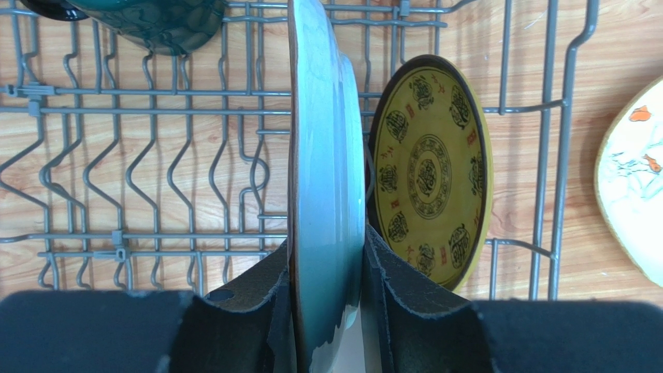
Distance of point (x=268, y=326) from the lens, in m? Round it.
Around 0.06 m.
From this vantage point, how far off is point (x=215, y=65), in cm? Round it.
Roughly 27 cm from the viewpoint.
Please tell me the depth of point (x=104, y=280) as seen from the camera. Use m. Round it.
0.28 m or so.
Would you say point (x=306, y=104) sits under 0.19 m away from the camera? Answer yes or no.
yes
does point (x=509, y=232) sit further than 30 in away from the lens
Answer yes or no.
no
